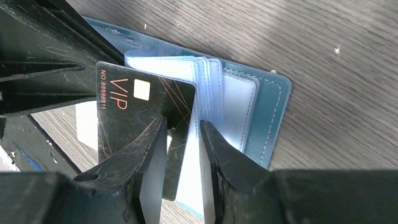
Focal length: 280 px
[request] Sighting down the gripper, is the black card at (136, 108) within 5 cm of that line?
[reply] yes
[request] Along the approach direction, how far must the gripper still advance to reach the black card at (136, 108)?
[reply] 10 mm
